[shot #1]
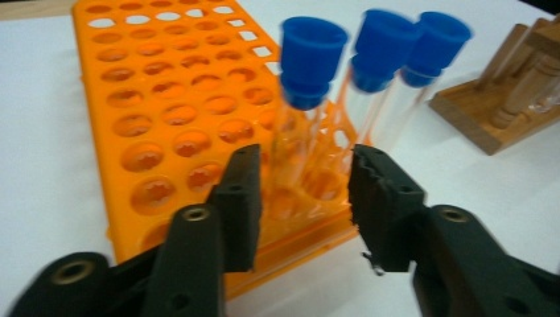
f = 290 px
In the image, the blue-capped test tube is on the right.
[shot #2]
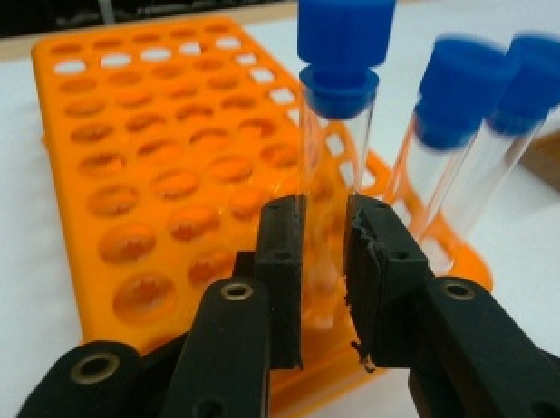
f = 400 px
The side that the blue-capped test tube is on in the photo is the right.
